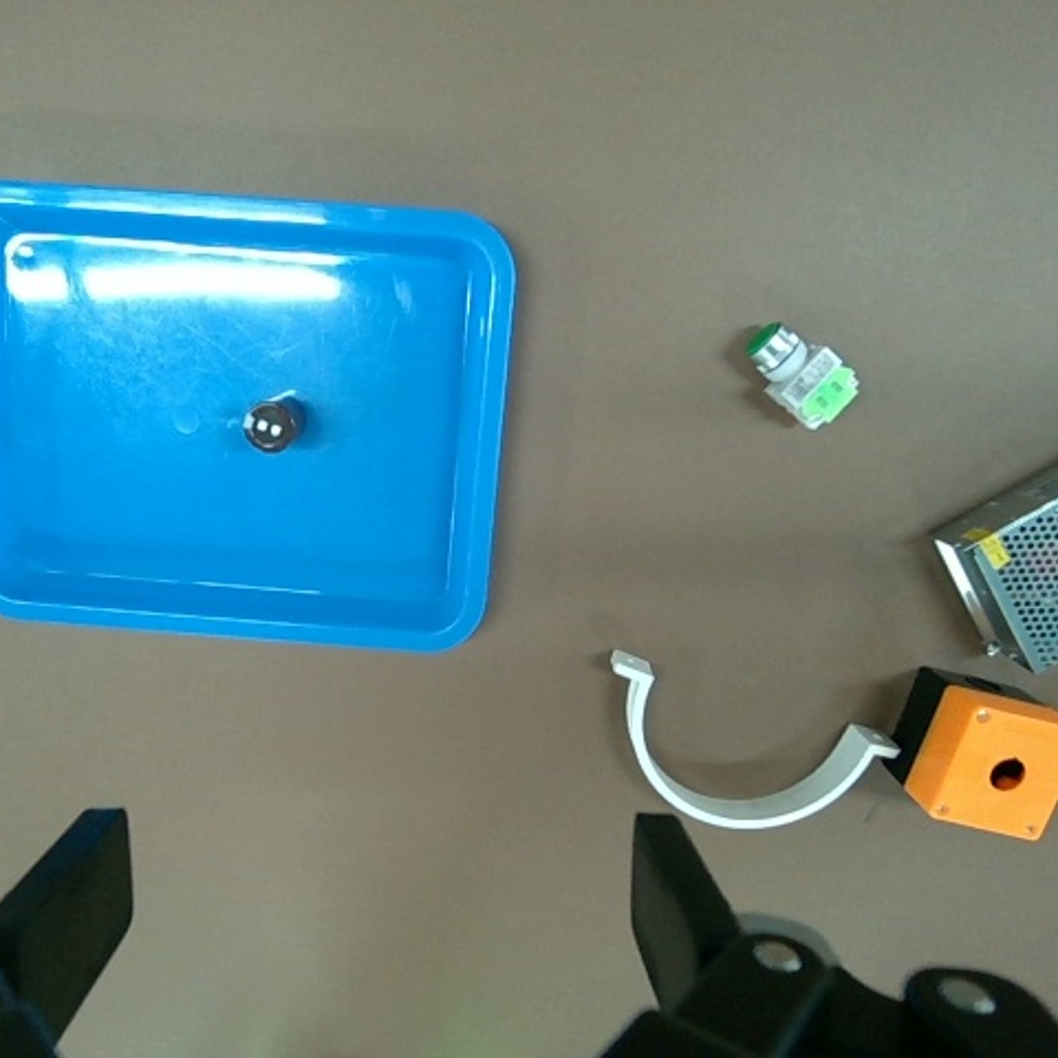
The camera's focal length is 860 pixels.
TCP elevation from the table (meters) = 0.391
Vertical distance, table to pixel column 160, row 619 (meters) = 0.026
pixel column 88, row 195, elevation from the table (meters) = 0.027
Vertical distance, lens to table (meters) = 0.534
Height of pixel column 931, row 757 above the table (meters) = 0.047
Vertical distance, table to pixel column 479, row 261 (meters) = 0.022
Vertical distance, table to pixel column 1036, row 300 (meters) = 0.000
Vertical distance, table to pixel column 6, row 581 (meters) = 0.020
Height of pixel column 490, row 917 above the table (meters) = 0.000
